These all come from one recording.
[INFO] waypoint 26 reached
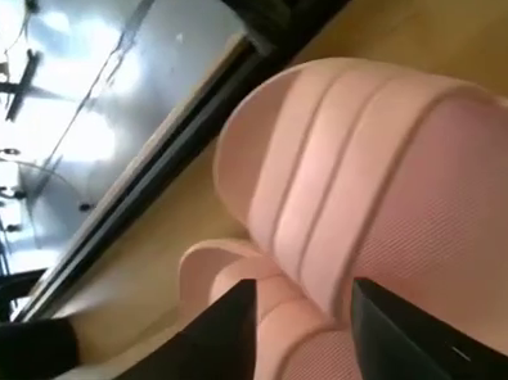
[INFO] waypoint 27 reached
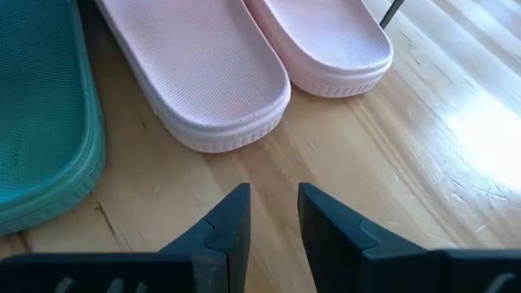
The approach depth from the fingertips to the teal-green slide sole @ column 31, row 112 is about 3.2 centimetres.
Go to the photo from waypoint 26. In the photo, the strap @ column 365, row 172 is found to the right of the gripper.
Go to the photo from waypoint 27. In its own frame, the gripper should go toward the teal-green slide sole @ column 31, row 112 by 11.6 centimetres to the left and 2.5 centimetres up.
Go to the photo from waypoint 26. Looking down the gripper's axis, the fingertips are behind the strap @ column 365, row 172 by 5.9 centimetres.
